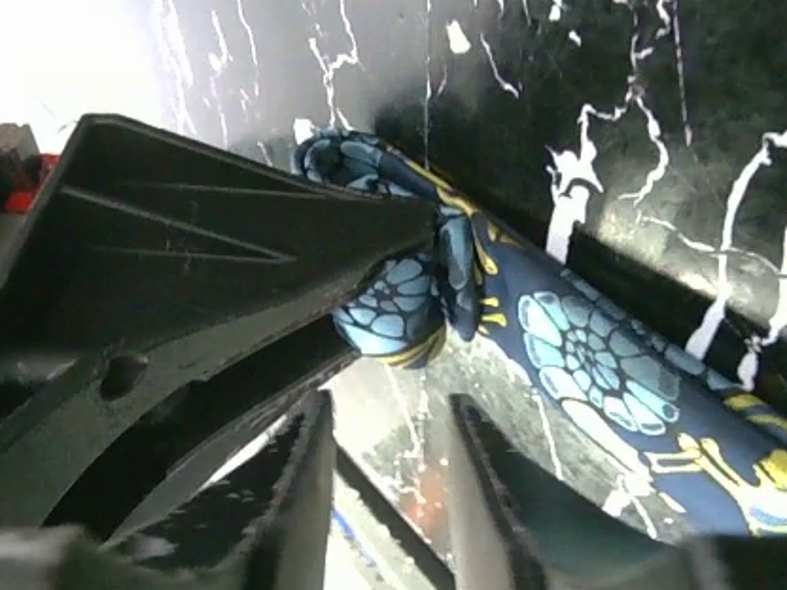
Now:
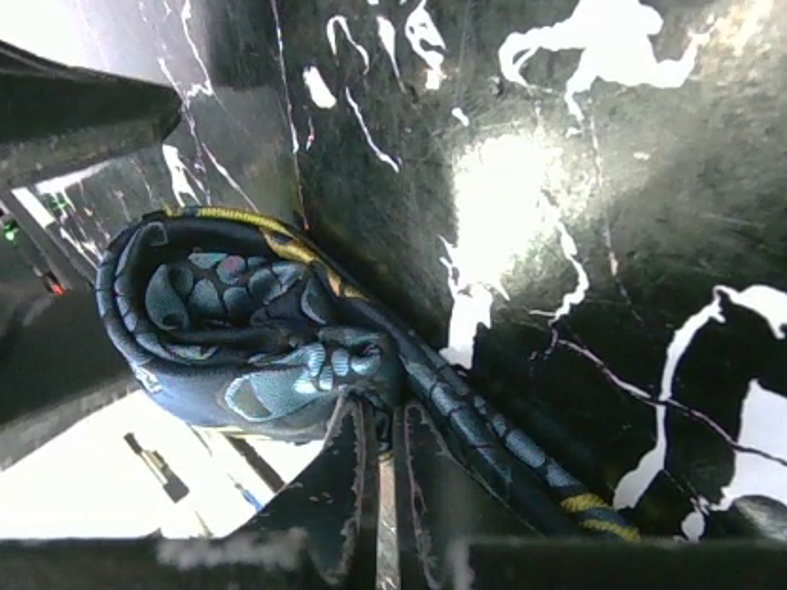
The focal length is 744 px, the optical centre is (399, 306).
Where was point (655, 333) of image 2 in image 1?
[719, 189]
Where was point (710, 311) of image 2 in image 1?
[760, 157]
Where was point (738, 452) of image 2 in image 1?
[782, 280]
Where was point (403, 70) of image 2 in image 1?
[532, 9]
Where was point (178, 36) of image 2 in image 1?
[334, 16]
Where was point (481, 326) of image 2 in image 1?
[577, 223]
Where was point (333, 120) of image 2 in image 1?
[466, 62]
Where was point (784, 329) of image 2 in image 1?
out of view
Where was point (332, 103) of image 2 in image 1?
[467, 47]
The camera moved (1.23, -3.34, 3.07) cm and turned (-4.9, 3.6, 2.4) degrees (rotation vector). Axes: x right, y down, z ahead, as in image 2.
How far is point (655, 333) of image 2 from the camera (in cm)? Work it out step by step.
In image 1: (719, 189)
Lens distortion: small
With the camera's turn undone = (719, 189) rotated by (4.9, -3.6, -2.4) degrees = (664, 114)
Parallax in y = 114 - 333 = -219 px
Pixels from centre = 114 - 306 = -192 px
Depth = (focal length * move down - pixels from centre * move ahead) / parallax = (744 * (-3.34) - (-192) * 3.07) / (-219) = (-2484.96 - (-589.44)) / (-219) = -1895.52 / (-219) = 8.7 cm
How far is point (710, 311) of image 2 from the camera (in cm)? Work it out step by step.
In image 1: (760, 157)
Lens distortion: small
With the camera's turn undone = (760, 157) rotated by (4.9, -3.6, -2.4) degrees = (703, 81)
Parallax in y = 81 - 311 = -230 px
Pixels from centre = 81 - 306 = -225 px
Depth = (focal length * move down - pixels from centre * move ahead) / parallax = (744 * (-3.34) - (-225) * 3.07) / (-230) = (-2484.96 - (-690.75)) / (-230) = -1794.21 / (-230) = 7.8 cm
